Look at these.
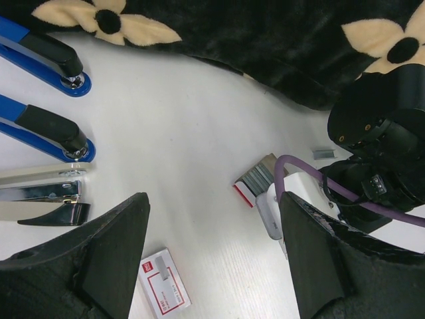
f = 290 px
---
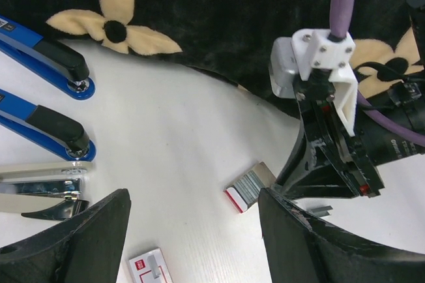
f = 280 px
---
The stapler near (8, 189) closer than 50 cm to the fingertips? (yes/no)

Yes

